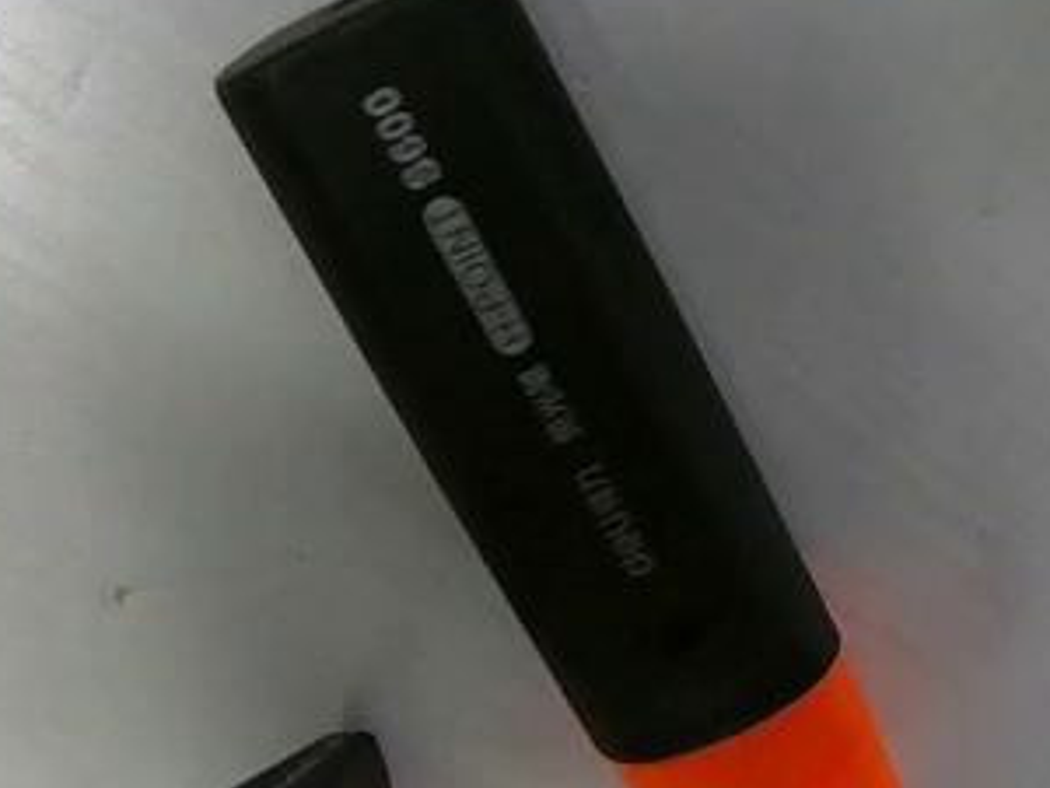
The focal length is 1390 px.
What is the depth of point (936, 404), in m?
0.138
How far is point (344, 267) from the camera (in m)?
0.110
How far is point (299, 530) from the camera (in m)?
0.134
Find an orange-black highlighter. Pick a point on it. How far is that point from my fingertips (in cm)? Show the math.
Where the fingertips would meet: at (723, 755), depth ≈ 14.9 cm
Orange-black highlighter: at (411, 131), depth ≈ 10.4 cm
Forward = object depth - fingertip depth = 10.4 - 14.9 = -4.5 cm
Right of the fingertips ≈ -2.4 cm
Down from the fingertips ≈ -5.3 cm
Total distance = sqrt(forward^2 + right^2 + down^2) = sqrt((-4.5)^2 + (-2.4)^2 + (-5.3)^2) = 7.4 cm
